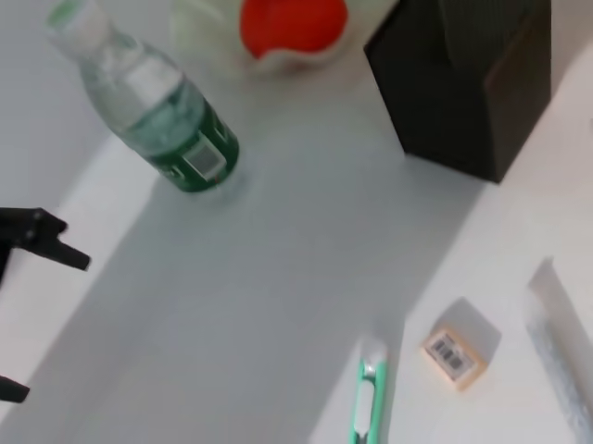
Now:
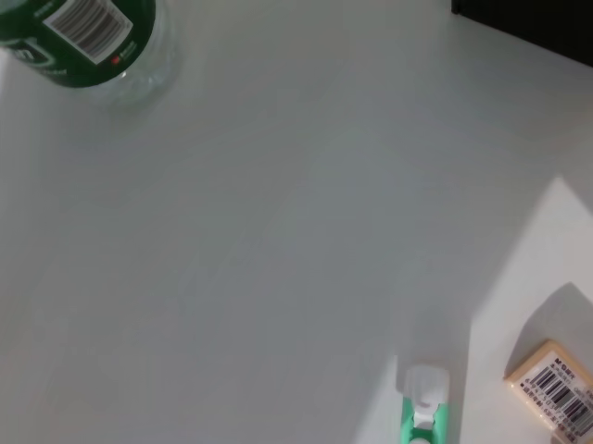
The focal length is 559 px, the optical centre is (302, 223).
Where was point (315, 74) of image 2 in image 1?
[326, 186]
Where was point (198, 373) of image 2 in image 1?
[247, 355]
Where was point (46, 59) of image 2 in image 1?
[180, 176]
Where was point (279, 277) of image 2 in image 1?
[298, 299]
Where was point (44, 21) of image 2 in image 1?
[183, 157]
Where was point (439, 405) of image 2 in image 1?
[379, 362]
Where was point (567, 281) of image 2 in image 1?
[461, 295]
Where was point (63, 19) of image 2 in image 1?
[192, 157]
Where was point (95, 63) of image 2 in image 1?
[206, 179]
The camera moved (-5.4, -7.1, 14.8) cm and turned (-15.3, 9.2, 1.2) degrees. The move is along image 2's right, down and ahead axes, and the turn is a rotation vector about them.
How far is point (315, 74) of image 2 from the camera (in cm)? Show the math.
Match in image 1: (326, 186)
Lens distortion: small
Without the rotation = (326, 186) rotated by (15.3, -9.2, -1.2) degrees = (232, 29)
Disparity in x = 232 - 315 = -83 px
Pixels from centre = 232 - 302 = -70 px
Depth = (focal length × move right - pixels from centre × move ahead) / disparity = (559 × (-5.4) - (-70) × 14.8) / (-83) = (-3018.6 - (-1036)) / (-83) = -1982.6 / (-83) = 23.9 cm
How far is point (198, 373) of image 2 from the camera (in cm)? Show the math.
Match in image 1: (247, 355)
Lens distortion: small
Without the rotation = (247, 355) rotated by (15.3, -9.2, -1.2) degrees = (158, 207)
Disparity in y = 207 - 373 = -166 px
Pixels from centre = 207 - 223 = -16 px
Depth = (focal length × move down - pixels from centre × move ahead) / disparity = (559 × (-7.1) - (-16) × 14.8) / (-166) = (-3968.9 - (-236.8)) / (-166) = -3732.1 / (-166) = 22.5 cm
